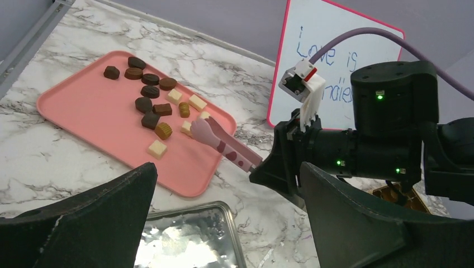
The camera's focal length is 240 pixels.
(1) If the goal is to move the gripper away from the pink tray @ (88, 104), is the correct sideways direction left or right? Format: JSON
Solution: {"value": "right"}
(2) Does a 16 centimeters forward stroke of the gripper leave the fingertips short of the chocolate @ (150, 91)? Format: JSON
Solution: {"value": true}
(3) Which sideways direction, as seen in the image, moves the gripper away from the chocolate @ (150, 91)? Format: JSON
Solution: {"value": "right"}
